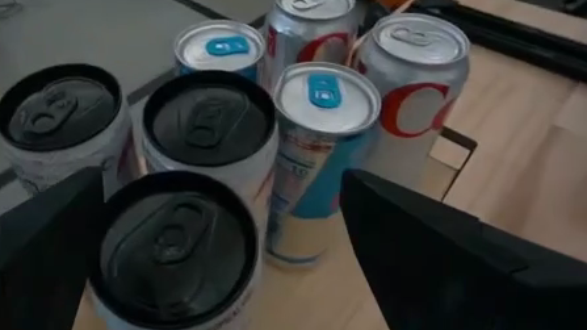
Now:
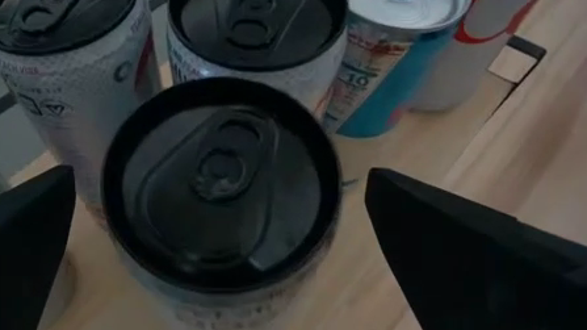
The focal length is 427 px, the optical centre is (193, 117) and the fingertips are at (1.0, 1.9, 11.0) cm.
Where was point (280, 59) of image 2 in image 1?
[223, 157]
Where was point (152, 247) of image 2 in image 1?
[119, 298]
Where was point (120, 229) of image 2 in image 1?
[96, 283]
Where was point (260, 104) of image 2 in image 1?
[206, 191]
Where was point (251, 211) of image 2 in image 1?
[192, 270]
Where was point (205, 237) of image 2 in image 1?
[156, 289]
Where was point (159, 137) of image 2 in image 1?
[130, 215]
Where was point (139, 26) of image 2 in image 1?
[121, 129]
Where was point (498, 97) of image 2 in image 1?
[446, 182]
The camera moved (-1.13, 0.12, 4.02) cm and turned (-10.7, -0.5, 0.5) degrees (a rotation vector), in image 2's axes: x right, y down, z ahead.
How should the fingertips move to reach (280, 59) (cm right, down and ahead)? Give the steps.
Match in image 1: (223, 157)
Lens distortion: small
Without the rotation = (223, 157) rotated by (10.7, 0.5, -0.5) degrees = (227, 77)
Parallax in x = 227 − 280 = -53 px
Pixels from centre = 227 − 193 = 34 px
Depth = (focal length × move right − pixels from centre × move ahead) ÷ parallax = (427 × (-1.13) − 34 × 4.02) ÷ (-53) = (-482.51 − 136.68) ÷ (-53) = -619.19 ÷ (-53) = 11.7 cm
Right of the camera = (x − centre x) × depth ÷ focal length = (280 − 193) × 11.7 ÷ 427 = 2.4 cm
Down from the camera = (y − centre y) × depth ÷ focal length = (59 − 117) × 11.7 ÷ 427 = -1.6 cm
From the fingertips = (right, down, depth) − fingertips = (2.4, -1.6, 11.7) − (1.0, 1.9, 11.0) = (1.4, -3.5, 0.7) cm
Would closing now pinch that exact spot? no
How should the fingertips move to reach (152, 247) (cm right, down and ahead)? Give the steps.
Match in image 1: (119, 298)
Lens distortion: small
Without the rotation = (119, 298) rotated by (10.7, 0.5, -0.5) degrees = (128, 210)
Parallax in y = 210 − 247 = -37 px
Pixels from centre = 210 − 117 = 93 px
Depth = (focal length × move down − pixels from centre × move ahead) ÷ parallax = (427 × 0.12 − 93 × 4.02) ÷ (-37) = (51.24 − 373.86) ÷ (-37) = -322.62 ÷ (-37) = 8.7 cm
Right of the camera = (x − centre x) × depth ÷ focal length = (152 − 193) × 8.7 ÷ 427 = -0.8 cm
Down from the camera = (y − centre y) × depth ÷ focal length = (247 − 117) × 8.7 ÷ 427 = 2.6 cm
From the fingertips = (right, down, depth) − fingertips = (-0.8, 2.6, 8.7) − (1.0, 1.9, 11.0) = (-1.8, 0.7, -2.3) cm
Would closing now pinch that exact spot? yes
